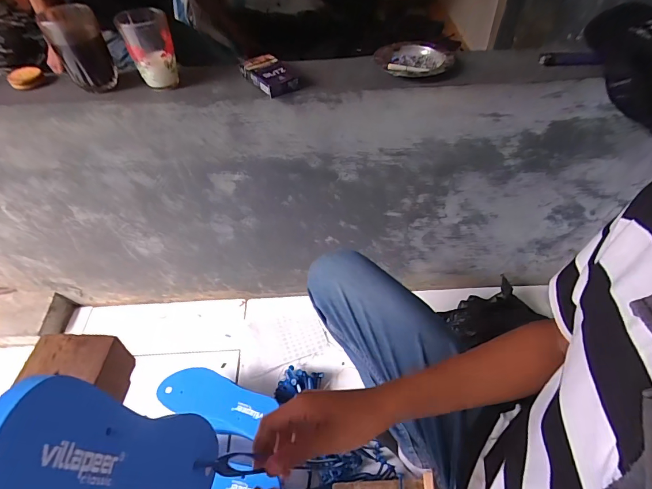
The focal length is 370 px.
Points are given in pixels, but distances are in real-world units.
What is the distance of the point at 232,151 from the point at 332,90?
192 mm

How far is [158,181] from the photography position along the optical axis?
66.2cm

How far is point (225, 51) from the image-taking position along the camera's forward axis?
151.9 centimetres

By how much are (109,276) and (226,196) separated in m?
0.394

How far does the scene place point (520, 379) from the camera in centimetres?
38.0

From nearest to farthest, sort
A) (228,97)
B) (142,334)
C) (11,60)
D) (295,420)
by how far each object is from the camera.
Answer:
(295,420)
(228,97)
(142,334)
(11,60)

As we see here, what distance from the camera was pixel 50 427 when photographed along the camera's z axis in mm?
176

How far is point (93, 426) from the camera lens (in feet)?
0.659

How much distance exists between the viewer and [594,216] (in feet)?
2.372

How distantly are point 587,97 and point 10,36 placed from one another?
6.551 ft

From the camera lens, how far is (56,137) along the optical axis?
0.594 metres

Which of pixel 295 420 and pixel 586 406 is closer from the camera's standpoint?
pixel 586 406

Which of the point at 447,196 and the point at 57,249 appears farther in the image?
the point at 57,249

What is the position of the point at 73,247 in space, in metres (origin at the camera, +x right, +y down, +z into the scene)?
(-0.526, 0.006, 0.783)

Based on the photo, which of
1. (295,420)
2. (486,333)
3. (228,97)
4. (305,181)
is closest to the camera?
(295,420)

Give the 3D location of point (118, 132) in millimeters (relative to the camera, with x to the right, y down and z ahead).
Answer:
(-322, -173, 586)

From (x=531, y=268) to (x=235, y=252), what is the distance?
672 millimetres

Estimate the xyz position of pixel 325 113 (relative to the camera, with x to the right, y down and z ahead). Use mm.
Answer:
(0, -200, 569)

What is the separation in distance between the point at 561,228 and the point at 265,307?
67.6cm

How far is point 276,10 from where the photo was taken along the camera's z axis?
67.84 inches

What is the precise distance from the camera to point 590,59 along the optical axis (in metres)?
0.525

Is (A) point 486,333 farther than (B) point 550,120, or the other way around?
(A) point 486,333

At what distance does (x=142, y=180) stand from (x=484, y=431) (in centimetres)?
65.8
